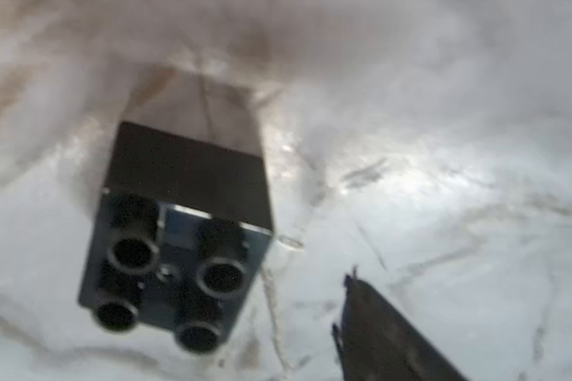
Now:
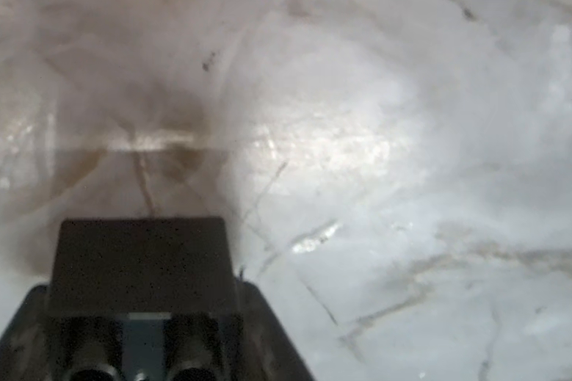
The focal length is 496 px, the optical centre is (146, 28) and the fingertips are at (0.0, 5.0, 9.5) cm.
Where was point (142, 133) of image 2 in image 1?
[208, 57]
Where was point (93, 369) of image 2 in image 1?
[138, 240]
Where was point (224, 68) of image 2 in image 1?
out of view
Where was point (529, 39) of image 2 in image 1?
out of view
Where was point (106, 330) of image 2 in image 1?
[151, 215]
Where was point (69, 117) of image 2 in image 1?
[143, 37]
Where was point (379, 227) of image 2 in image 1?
[433, 169]
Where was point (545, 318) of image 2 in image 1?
out of view
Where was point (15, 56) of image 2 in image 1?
out of view
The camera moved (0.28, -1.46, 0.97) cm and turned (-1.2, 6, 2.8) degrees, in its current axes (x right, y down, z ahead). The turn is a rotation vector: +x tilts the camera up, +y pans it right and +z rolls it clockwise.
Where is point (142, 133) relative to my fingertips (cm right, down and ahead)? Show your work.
Match in image 1: (208, 57)
Lens distortion: small
Without the rotation = (208, 57) rotated by (1.2, -6, -2.8) degrees = (157, 45)
Parallax in y = 45 - 133 = -88 px
Pixels from centre = 45 - 28 = 17 px
Depth = (focal length * move down - pixels from centre * move ahead) / parallax = (496 * (-1.46) - 17 * 0.97) / (-88) = (-724.16 - 16.49) / (-88) = -740.65 / (-88) = 8.4 cm
Right of the camera = (x - centre x) * depth / focal length = (142 - 146) * 8.4 / 496 = -0.1 cm
Down from the camera = (y - centre y) * depth / focal length = (133 - 28) * 8.4 / 496 = 1.8 cm
Offset = (right, down, depth) - fingertips = (-0.1, 1.8, 8.4) - (0.0, 5.0, 9.5) = (-0.1, -3.2, -1.1) cm
Between the fingers? no
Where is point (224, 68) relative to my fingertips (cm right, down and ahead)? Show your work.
Match in image 1: out of view, so can't triangulate
Depth: about 8.3 cm
Right of the camera = (x - centre x) * depth / focal length = (224 - 146) * 8.3 / 496 = 1.3 cm
Down from the camera = (y - centre y) * depth / focal length = (68 - 28) * 8.3 / 496 = 0.7 cm
Offset = (right, down, depth) - fingertips = (1.3, 0.7, 8.3) - (0.0, 5.0, 9.5) = (1.3, -4.3, -1.2) cm
Between the fingers? no
